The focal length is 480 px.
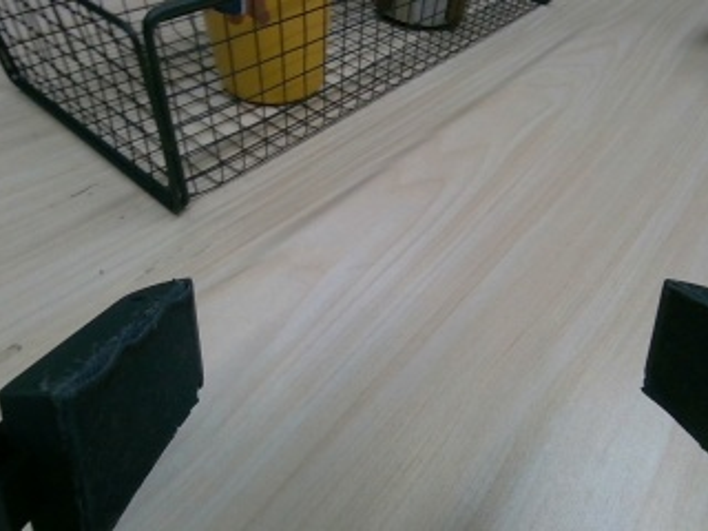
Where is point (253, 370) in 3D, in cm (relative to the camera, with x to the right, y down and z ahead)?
(-3.4, 3.5, 16.4)

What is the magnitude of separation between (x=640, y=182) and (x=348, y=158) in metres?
0.153

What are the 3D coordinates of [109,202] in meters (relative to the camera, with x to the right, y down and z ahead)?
(-0.106, -0.027, 0.214)

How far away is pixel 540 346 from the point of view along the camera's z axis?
0.574 feet

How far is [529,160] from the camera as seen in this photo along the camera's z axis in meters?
0.251

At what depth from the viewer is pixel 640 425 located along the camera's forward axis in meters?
0.155

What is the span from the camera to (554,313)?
0.607ft

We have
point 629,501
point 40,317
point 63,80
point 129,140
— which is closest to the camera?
point 629,501

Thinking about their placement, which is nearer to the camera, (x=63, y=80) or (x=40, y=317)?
(x=40, y=317)

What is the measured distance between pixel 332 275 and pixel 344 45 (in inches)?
6.81

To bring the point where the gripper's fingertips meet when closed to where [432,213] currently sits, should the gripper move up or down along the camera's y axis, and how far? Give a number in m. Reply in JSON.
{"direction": "up", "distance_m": 0.031}

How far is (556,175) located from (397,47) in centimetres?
15.2

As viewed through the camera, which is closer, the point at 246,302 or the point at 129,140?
the point at 246,302

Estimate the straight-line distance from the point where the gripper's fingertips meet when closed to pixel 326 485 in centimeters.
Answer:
6.8

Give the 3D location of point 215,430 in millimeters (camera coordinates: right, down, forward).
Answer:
(-42, 51, 150)

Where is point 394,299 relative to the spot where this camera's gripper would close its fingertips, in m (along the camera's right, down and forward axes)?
(0.000, 0.006, 0.073)

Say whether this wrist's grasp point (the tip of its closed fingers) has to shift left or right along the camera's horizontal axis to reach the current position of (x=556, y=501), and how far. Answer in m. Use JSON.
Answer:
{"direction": "right", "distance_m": 0.044}

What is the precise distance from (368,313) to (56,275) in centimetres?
11.9

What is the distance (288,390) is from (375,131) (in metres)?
0.156

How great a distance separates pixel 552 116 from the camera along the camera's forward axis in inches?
11.10

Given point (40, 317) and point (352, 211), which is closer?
point (40, 317)

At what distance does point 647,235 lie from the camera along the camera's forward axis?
8.54 inches

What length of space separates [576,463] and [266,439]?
0.097 meters

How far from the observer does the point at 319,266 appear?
19.6 cm

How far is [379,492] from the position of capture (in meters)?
0.140

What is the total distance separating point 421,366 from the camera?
6.60 inches

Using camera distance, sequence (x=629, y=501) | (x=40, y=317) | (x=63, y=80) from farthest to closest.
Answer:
(x=63, y=80), (x=40, y=317), (x=629, y=501)
